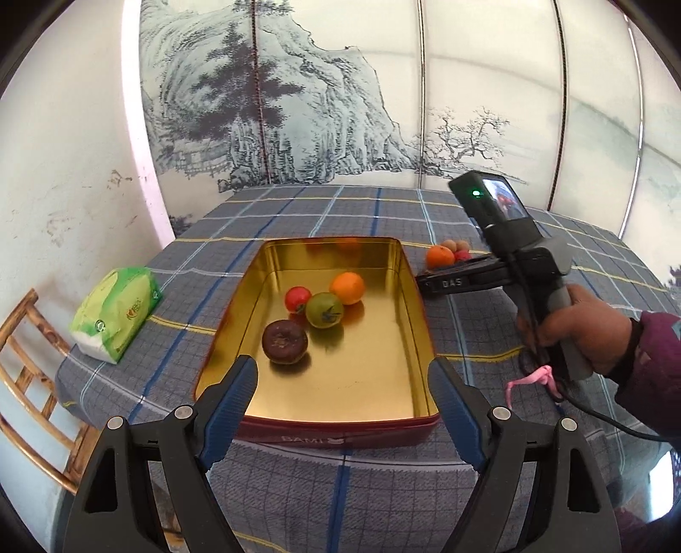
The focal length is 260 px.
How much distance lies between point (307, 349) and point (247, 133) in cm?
76.1

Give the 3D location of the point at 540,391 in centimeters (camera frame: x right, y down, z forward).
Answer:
(19.5, 10.1, 18.6)

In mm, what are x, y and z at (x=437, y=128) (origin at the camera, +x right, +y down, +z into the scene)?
(292, -486, 652)

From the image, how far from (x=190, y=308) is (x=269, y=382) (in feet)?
0.546

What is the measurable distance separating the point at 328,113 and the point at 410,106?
0.247 meters

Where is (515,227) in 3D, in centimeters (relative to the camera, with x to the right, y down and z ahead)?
(13.9, -4.8, 17.1)

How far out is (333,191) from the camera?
65.6 centimetres

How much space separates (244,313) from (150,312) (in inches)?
6.43

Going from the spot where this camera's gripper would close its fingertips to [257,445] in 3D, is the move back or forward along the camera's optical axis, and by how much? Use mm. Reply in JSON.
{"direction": "forward", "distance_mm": 42}

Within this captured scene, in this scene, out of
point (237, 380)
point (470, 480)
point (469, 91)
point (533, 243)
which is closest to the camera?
point (237, 380)

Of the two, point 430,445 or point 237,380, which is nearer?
point 237,380

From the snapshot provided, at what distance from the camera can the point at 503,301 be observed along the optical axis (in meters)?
0.292

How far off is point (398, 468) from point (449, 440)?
1.85 inches

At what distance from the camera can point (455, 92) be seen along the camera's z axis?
1.850 feet

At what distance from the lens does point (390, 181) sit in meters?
0.779

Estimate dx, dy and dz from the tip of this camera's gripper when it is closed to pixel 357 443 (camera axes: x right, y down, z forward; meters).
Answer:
(0.012, 0.076, 0.031)

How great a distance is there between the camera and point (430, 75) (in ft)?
1.792

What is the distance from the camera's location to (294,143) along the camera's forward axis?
721 millimetres

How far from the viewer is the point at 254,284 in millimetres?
294

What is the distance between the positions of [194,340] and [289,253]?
0.540 feet

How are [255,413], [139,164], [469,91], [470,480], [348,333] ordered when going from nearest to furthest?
[470,480]
[255,413]
[348,333]
[469,91]
[139,164]

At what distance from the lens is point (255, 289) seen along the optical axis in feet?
0.986

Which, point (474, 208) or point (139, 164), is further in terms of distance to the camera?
point (139, 164)

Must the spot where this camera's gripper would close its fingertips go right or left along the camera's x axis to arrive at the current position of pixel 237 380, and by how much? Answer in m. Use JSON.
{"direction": "left", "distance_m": 0.039}

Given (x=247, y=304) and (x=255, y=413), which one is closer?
(x=255, y=413)

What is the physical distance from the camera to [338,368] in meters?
0.234

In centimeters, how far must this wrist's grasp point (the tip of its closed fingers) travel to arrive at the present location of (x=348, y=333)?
13.7
